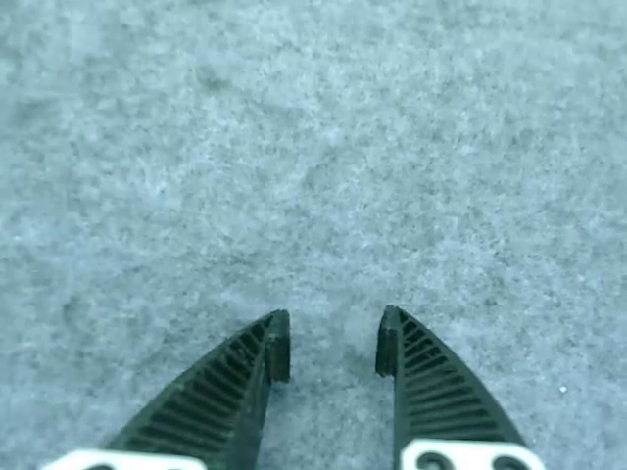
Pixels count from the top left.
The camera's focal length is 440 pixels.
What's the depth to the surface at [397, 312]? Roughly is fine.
11 cm
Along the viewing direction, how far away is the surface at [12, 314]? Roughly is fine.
12 cm
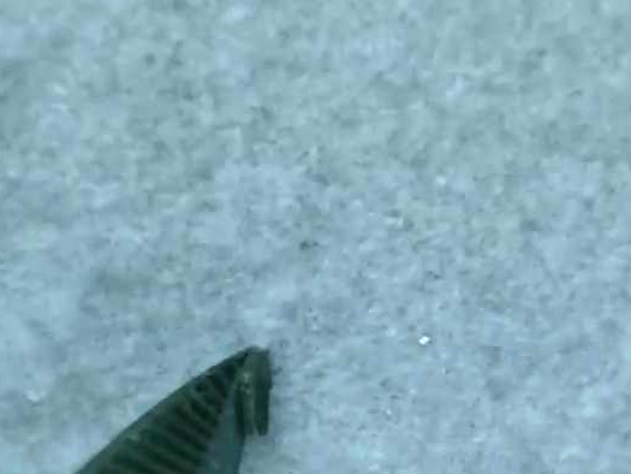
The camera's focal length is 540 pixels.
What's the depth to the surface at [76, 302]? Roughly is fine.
11 cm
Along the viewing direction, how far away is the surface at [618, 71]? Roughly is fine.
12 cm
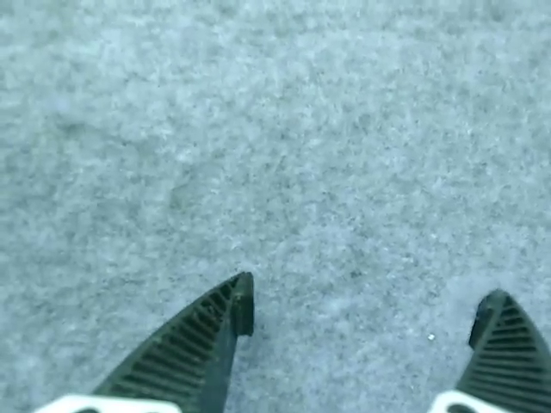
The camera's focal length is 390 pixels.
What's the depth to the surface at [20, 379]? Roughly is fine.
12 cm
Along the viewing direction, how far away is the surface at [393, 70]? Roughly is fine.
14 cm
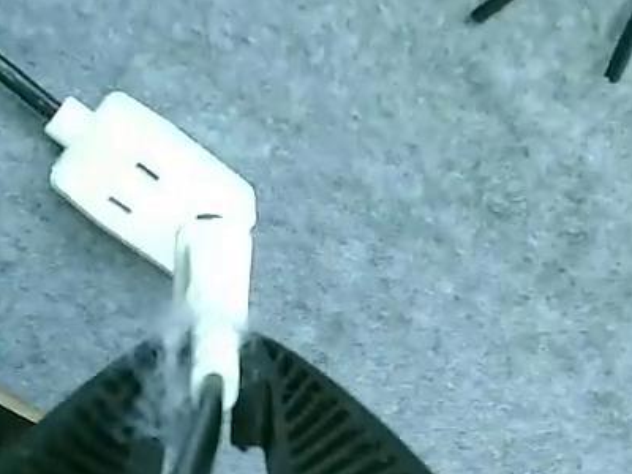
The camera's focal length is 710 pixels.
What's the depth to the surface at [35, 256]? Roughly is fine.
20 cm
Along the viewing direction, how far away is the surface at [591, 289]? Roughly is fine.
22 cm
